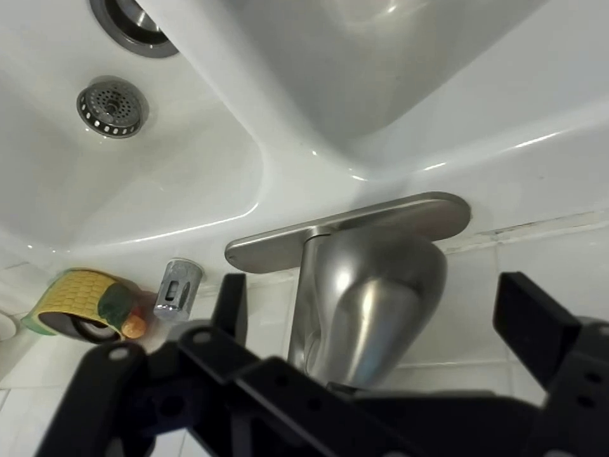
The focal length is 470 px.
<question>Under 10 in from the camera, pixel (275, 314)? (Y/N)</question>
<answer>N</answer>
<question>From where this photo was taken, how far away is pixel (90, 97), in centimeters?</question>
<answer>About 59.6 cm from the camera.</answer>
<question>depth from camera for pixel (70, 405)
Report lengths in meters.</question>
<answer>0.089 m, roughly.</answer>
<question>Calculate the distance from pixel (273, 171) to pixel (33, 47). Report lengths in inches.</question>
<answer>It's about 14.8 in.</answer>
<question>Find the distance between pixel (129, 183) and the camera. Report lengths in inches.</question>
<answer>23.8 in.</answer>
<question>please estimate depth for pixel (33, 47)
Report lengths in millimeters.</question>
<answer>I'd say 563 mm.</answer>
